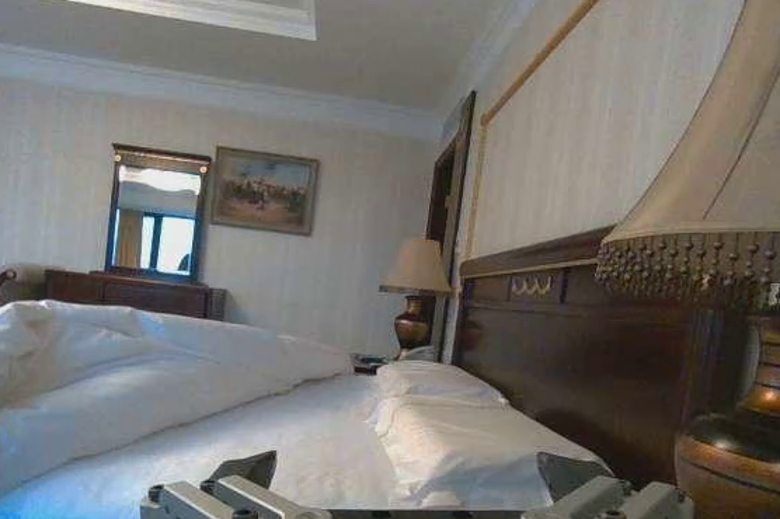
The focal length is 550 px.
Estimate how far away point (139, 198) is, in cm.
427.4
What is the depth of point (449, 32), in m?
3.14
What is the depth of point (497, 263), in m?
2.23
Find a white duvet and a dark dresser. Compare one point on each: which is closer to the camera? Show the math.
White duvet: pixel (49, 382), depth ≈ 115.0 cm
Dark dresser: pixel (197, 300), depth ≈ 393.3 cm
Depths: 115.0 < 393.3
Answer: white duvet
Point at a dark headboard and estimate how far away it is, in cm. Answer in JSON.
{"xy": [610, 371], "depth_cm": 128.0}
